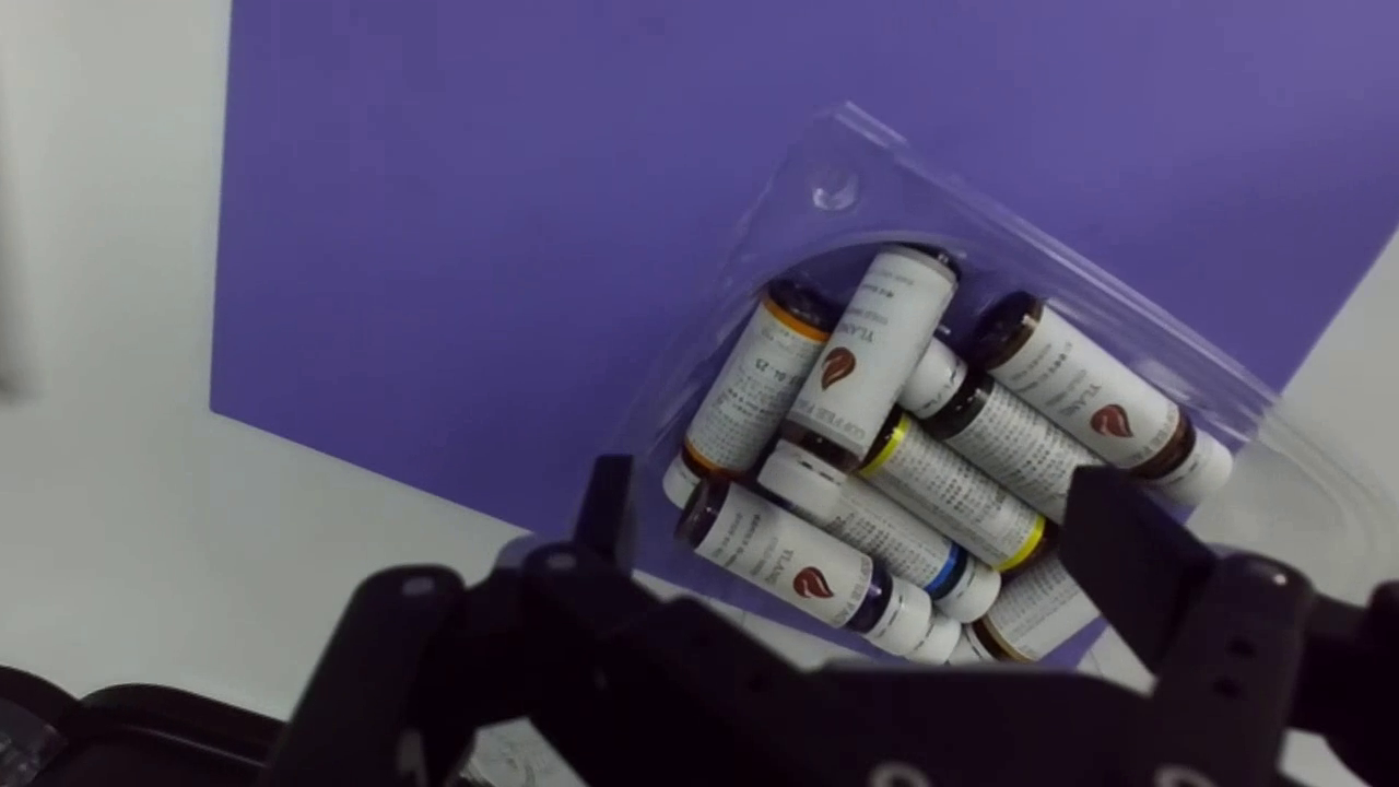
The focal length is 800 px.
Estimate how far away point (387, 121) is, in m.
0.242
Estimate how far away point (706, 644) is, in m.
0.091
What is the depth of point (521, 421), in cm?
27.9
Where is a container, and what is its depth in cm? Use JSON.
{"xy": [857, 195], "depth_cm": 23.2}
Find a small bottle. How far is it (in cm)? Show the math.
Location: (974, 417)
Edges: (974, 463), (1019, 399)
Size in the image = sqrt((1019 - 974)^2 + (463 - 399)^2) = 78 px
True size ≈ 2.3 cm
Distance = focal length * true size / size in the image = 800 * 2.3 / 78 = 23.6 cm
